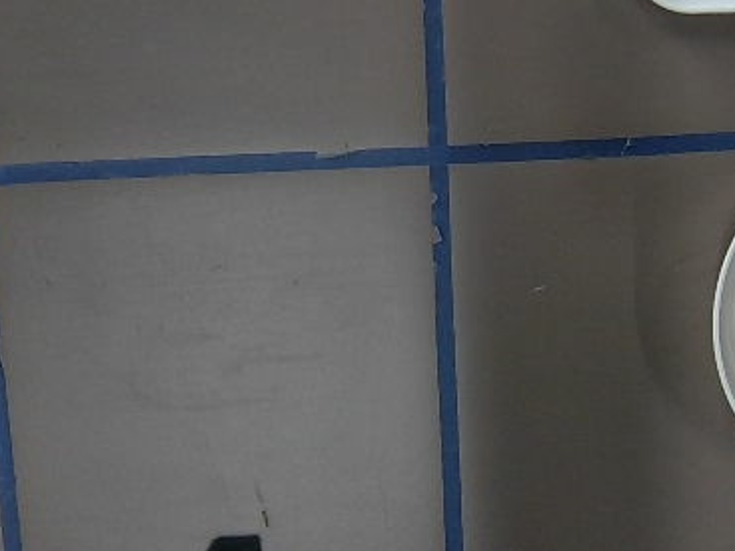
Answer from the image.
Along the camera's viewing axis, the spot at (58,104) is 498 millimeters out.
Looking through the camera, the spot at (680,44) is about 467 millimeters away.
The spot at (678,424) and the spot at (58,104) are 372 millimeters apart.
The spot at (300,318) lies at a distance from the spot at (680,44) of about 249 millimeters.
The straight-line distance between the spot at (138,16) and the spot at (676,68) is 281 millimeters.
